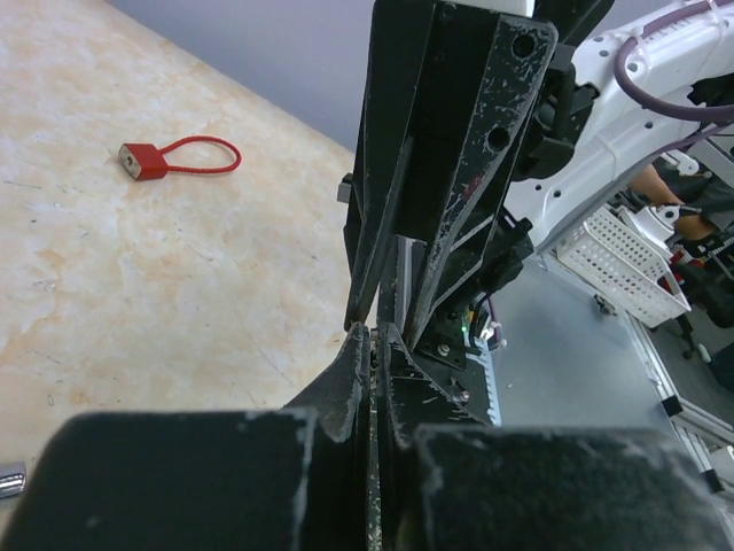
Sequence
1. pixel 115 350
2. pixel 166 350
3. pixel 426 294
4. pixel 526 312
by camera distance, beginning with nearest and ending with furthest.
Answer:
pixel 426 294
pixel 115 350
pixel 166 350
pixel 526 312

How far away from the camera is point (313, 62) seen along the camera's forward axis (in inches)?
26.38

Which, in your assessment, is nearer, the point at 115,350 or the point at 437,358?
the point at 115,350

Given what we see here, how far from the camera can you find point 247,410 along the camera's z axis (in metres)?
0.336

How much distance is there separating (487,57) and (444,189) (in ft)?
0.157

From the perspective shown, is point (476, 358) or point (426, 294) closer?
point (426, 294)

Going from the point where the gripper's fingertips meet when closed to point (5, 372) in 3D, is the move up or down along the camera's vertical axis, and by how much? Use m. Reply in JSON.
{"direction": "down", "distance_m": 0.039}

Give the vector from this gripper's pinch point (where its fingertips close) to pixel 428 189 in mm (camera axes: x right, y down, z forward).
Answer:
(21, -53, 29)

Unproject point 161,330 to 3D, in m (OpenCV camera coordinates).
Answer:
(-0.161, 0.041, 0.339)

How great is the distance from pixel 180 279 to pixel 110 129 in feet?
0.637

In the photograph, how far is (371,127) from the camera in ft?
0.538

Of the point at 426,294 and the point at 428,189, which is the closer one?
the point at 426,294

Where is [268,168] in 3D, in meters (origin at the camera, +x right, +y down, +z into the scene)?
(-0.130, -0.135, 0.558)

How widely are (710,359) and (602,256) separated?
268.6cm

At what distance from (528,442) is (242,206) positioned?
0.484 m

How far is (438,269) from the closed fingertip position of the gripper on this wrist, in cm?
3.1

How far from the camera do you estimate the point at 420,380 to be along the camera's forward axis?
0.315 feet

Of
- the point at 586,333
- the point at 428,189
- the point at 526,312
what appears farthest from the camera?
the point at 586,333

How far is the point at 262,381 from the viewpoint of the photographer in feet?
1.178

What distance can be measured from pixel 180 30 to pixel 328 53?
21.7 cm

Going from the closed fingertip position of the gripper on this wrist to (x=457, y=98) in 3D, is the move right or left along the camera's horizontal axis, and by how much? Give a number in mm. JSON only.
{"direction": "right", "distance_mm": 30}

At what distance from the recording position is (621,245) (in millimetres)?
1022

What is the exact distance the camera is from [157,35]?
619 mm

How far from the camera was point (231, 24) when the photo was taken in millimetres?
644

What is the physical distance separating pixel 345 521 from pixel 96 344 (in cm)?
30.7

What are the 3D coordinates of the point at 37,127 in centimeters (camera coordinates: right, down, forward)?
(-30.1, -13.3, 39.7)

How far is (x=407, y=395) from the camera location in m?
0.087
